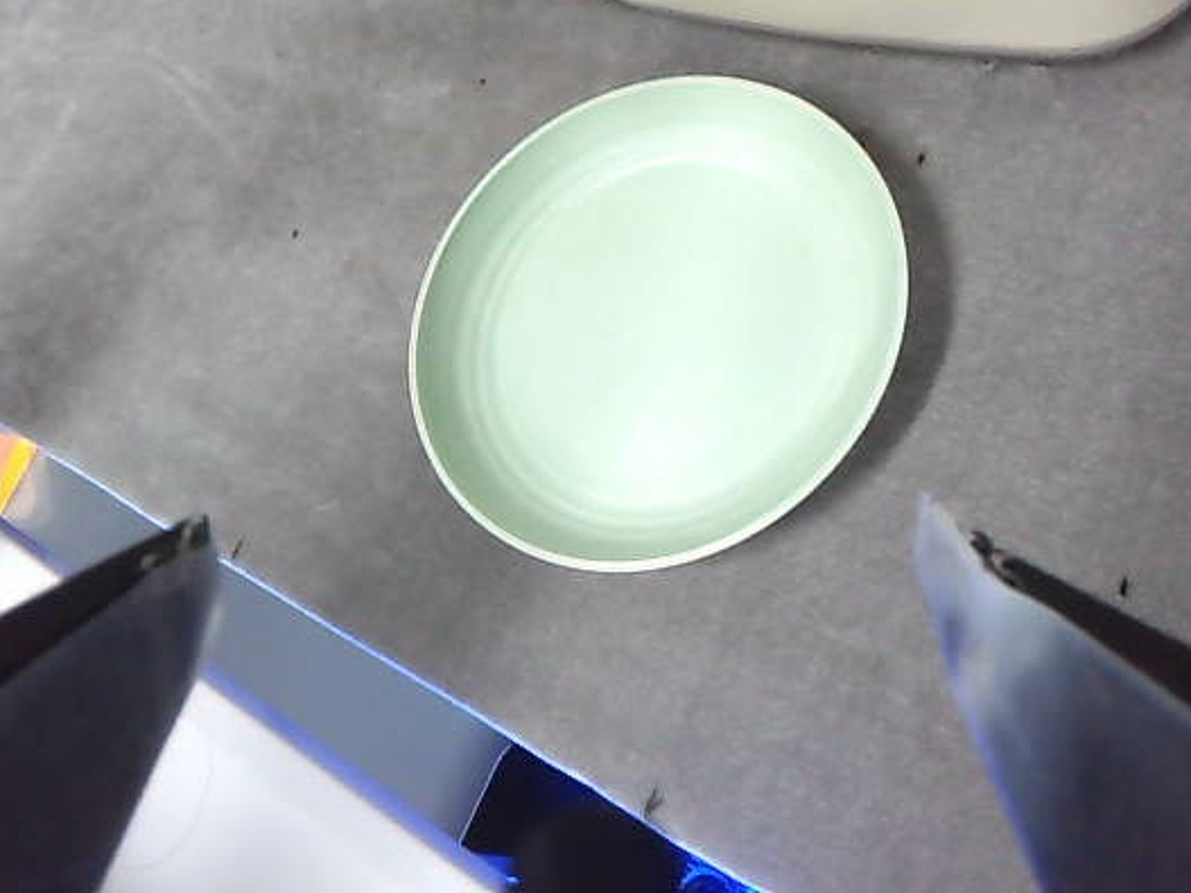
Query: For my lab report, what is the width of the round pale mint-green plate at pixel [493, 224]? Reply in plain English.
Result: I'd put it at 7.7 inches.
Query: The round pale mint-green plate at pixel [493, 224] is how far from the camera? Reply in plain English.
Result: Roughly 16.8 inches from the viewpoint.
